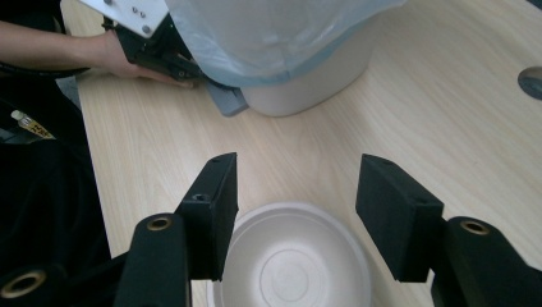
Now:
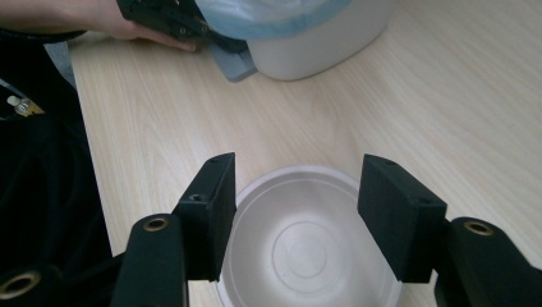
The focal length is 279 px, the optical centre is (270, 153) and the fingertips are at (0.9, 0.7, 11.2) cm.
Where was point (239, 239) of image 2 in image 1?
[230, 265]
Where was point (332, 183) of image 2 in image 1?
[314, 218]
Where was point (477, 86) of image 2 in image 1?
[446, 125]
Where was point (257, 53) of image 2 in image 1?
[249, 94]
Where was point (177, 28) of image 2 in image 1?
[176, 72]
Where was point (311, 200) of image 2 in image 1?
[295, 230]
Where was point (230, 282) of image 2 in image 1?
[220, 305]
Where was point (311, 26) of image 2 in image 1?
[295, 77]
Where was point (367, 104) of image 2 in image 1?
[348, 139]
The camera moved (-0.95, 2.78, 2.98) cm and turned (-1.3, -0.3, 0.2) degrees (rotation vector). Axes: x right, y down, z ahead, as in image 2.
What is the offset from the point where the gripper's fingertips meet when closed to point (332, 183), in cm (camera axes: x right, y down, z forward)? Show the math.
Same point in image 1: (314, 218)
Lens distortion: small
Corrected for the turn = (314, 218) rotated by (1.3, 0.3, -0.2) degrees = (315, 211)
Shift in y = 211 - 183 = 28 px
Pixels from centre = 211 - 153 = 58 px
Depth = (focal length · move down - pixels from centre · move ahead) / shift = (279 · 2.78 - 58 · 2.98) / 28 = (775.62 - 172.84) / 28 = 602.78 / 28 = 21.5 cm
Right of the camera = (x - centre x) · depth / focal length = (332 - 270) · 21.5 / 279 = 4.8 cm
Down from the camera = (y - centre y) · depth / focal length = (183 - 153) · 21.5 / 279 = 2.3 cm
Offset = (right, down, depth) - fingertips = (4.8, 2.3, 21.5) - (0.9, 0.7, 11.2) = (3.9, 1.6, 10.3) cm
Would closing now pinch that exact spot? no
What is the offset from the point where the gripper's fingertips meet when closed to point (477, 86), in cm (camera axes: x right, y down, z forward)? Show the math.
Same point in image 1: (446, 125)
Lens distortion: small
Corrected for the turn = (446, 125) rotated by (1.3, 0.3, -0.2) degrees = (448, 118)
Shift in y = 118 - 86 = 32 px
Pixels from centre = 118 - 153 = -35 px
Depth = (focal length · move down - pixels from centre · move ahead) / shift = (279 · 2.78 - (-35) · 2.98) / 32 = (775.62 - (-104.3)) / 32 = 879.92 / 32 = 27.5 cm
Right of the camera ≈ 20.6 cm
Down from the camera ≈ -6.7 cm
Offset = (right, down, depth) - fingertips = (20.6, -6.7, 27.5) - (0.9, 0.7, 11.2) = (19.7, -7.4, 16.3) cm
Would closing now pinch that exact spot? no
